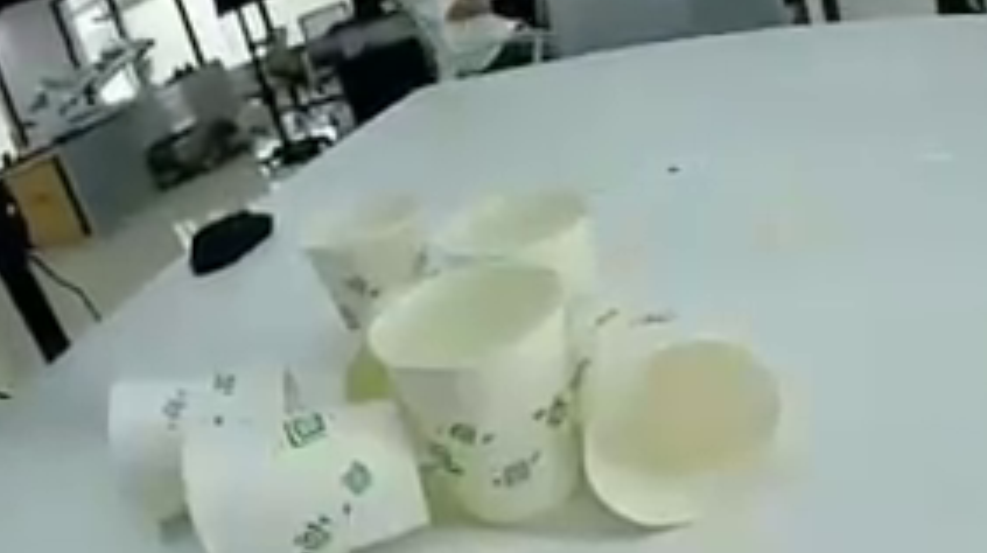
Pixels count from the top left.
If the picture were reflected across its vertical centre line, is the tipped cup @ (680,421) then to the right or left of the large upright cup @ (477,386)?
left
To shrink the gap between the large upright cup @ (477,386) and the tipped cup @ (680,421), which way in the picture should the large upright cup @ (477,386) be slid, left or right?
right
